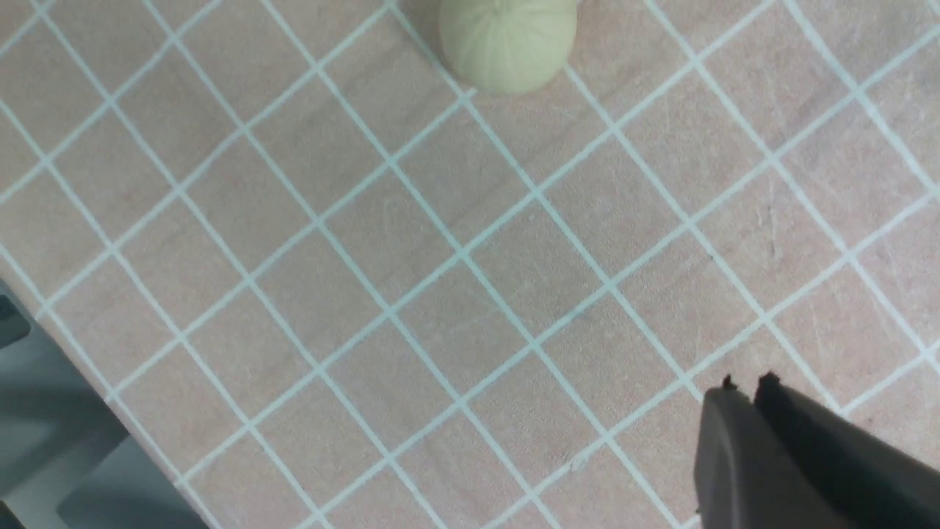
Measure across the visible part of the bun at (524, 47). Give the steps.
Real size ≈ 4.9 cm
Endpoints: (441, 47), (572, 47)
Size in the image = 572 − 441 = 131 px
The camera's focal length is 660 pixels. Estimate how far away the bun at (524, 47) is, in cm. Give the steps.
Depth = focal length × real size / size in the image = 660 × 4.9 / 131 = 24.7 cm
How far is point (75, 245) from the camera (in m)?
0.30
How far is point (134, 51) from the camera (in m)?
0.29
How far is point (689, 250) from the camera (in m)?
0.27
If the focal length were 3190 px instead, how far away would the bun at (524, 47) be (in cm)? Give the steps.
Depth = focal length × real size / size in the image = 3190 × 4.9 / 131 = 119.3 cm
